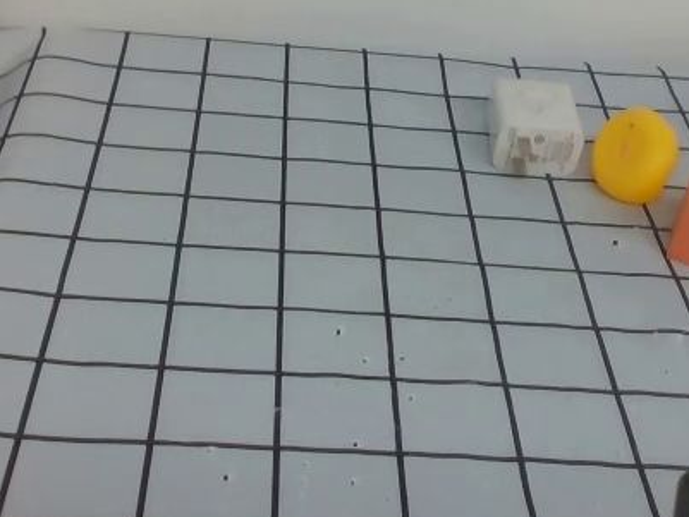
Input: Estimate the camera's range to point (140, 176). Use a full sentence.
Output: Relative to the camera, point (140, 176) sits at a depth of 52.6 centimeters.
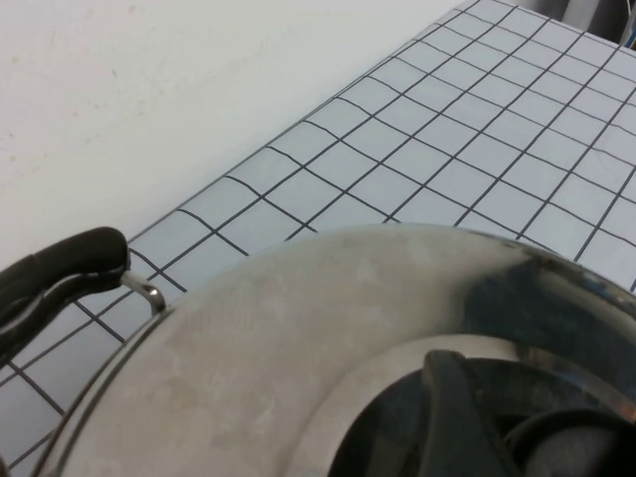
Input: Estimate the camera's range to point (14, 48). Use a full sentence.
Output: Relative to the camera, point (14, 48) sits at a depth of 28.5 centimeters.
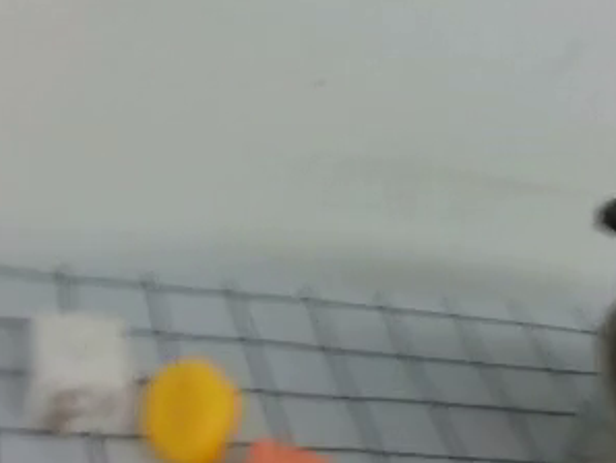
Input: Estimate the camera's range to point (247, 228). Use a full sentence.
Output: Relative to the camera, point (247, 228) sits at a depth of 71.4 centimeters.
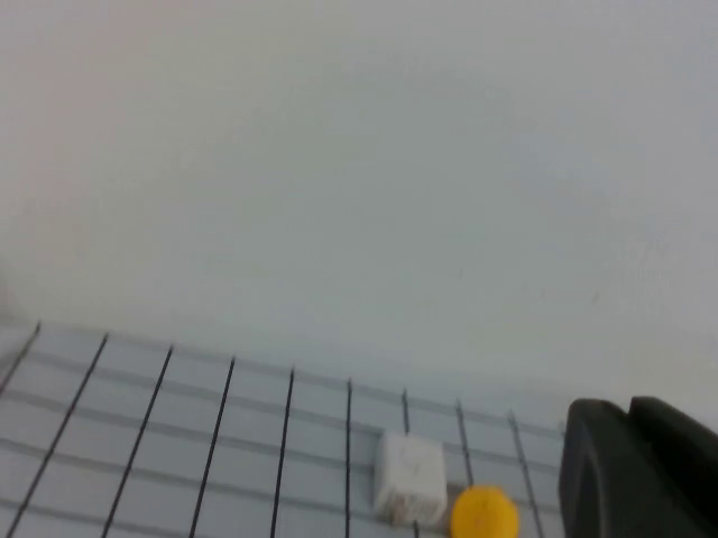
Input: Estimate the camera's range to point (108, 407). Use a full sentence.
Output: Relative to the camera, point (108, 407) sits at a depth of 46.2 centimeters.
